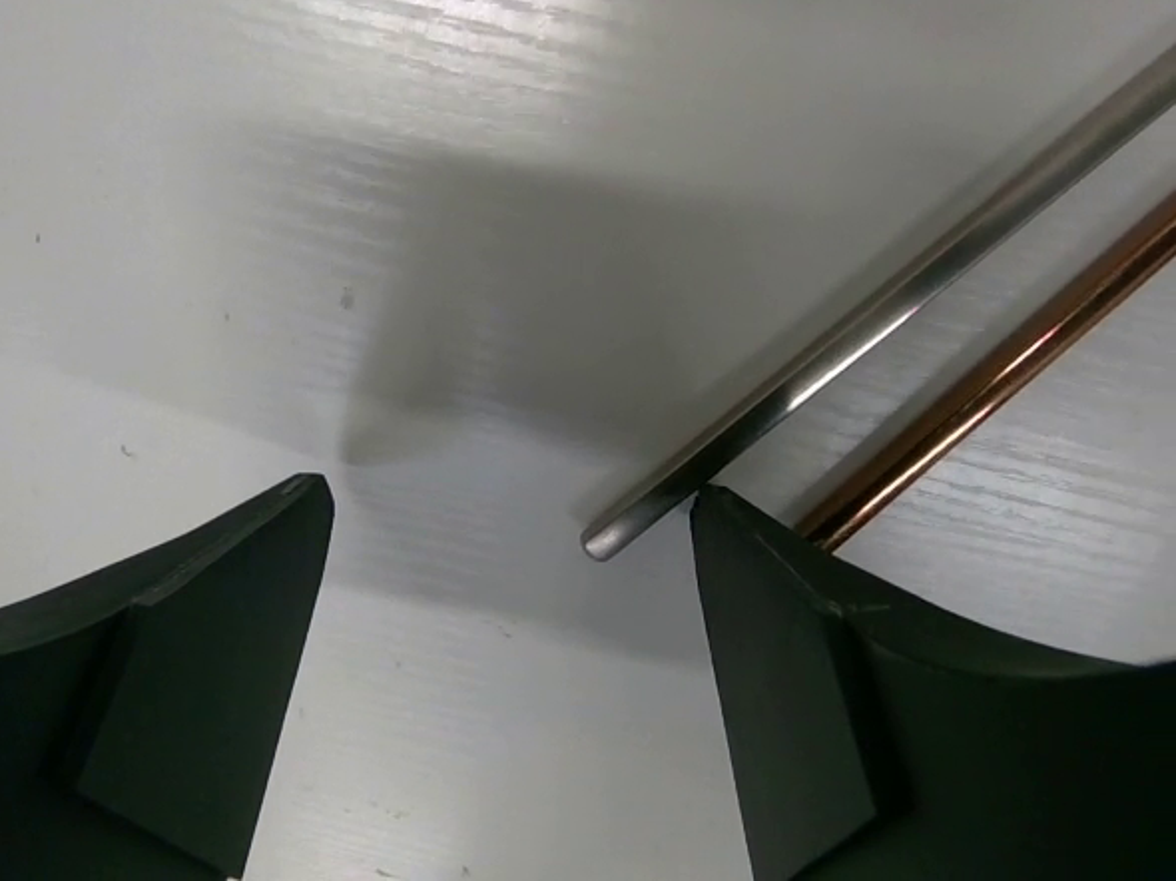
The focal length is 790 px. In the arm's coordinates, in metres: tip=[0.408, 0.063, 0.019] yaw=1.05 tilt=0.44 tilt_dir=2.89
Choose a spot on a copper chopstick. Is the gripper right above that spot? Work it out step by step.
Copper chopstick: pixel (1121, 272)
Going straight down, the gripper lands at: (512, 478)
Offset right in the picture ≈ 0.096 m
Offset up in the picture ≈ 0.048 m
Picture right, in the arm's axes = (cos(yaw), sin(yaw)) = (cos(1.05), sin(1.05)) = (0.498, 0.867)
Picture up, in the arm's axes = (-sin(yaw), cos(yaw)) = (-0.867, 0.498)
Move = offset right × picture right + offset up × picture up = 0.096 × (0.498, 0.867) + 0.048 × (-0.867, 0.498) = (0.006, 0.107) m
Goal = tip + move = (0.408, 0.063) + (0.006, 0.107) = (0.414, 0.170) m
Length of the move = √(0.006² + 0.107²) = 0.107 m
Lined up (within 0.02 m)? 0.107 ≥ 0.02, so no
